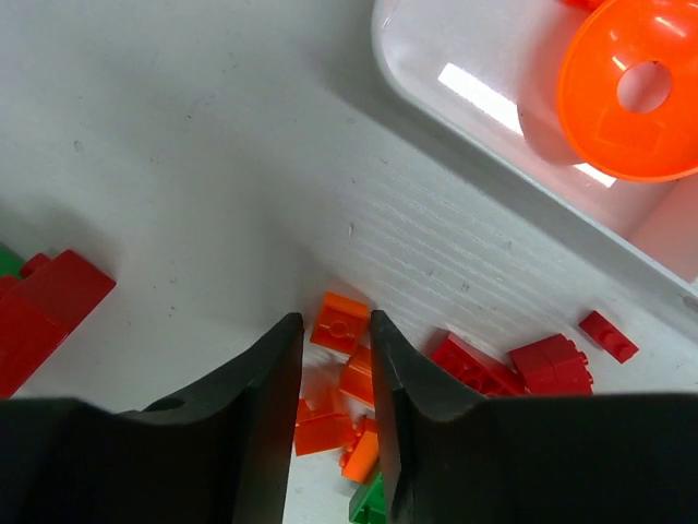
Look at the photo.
If the camera panned left, would the tray near [458, 66]'s distance from the centre of the view grow? Yes
Suppose the arm on whichever side of the frame is closer handles the tray near [458, 66]. Is that the left-side arm? No
